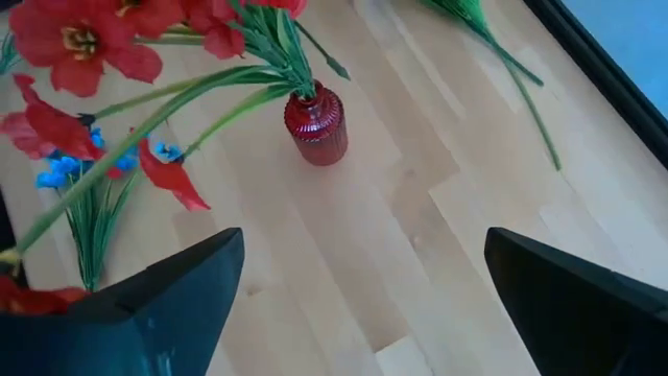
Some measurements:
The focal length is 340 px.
the vase located at 315,125 lateral displacement ... 26 millimeters left
the vase located at 315,125 camera depth ... 305 millimeters
